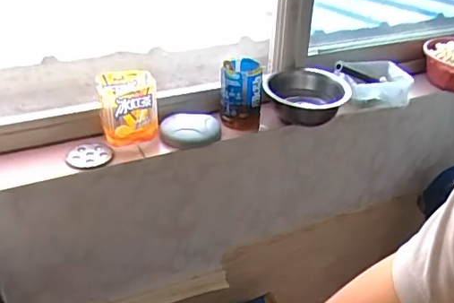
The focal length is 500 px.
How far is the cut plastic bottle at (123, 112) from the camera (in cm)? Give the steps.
Endpoints: (125, 70), (125, 145)
Physical size ≈ 14.6 cm
Size in the image = 145 − 70 = 75 px
Depth = focal length × physical size / size in the image = 500 × 14.6 / 75 = 97.3 cm
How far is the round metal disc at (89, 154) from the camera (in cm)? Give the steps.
Endpoints: (64, 159), (113, 154)
Physical size ≈ 9.2 cm
Size in the image = √((113 − 64)² + (159 − 154)²) = 49 px
Depth = focal length × physical size / size in the image = 500 × 9.2 / 49 = 93.9 cm
